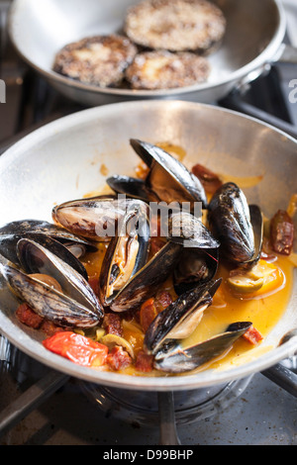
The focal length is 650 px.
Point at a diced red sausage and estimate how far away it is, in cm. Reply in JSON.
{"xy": [148, 314], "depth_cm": 38.8}
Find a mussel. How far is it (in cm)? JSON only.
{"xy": [125, 251], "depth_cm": 39.7}
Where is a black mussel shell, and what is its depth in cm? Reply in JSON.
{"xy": [198, 351], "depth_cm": 36.1}
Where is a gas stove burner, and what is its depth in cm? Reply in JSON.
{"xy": [149, 403], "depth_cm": 39.7}
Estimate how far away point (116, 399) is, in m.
0.40
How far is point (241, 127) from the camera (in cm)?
47.9
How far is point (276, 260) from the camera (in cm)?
43.1
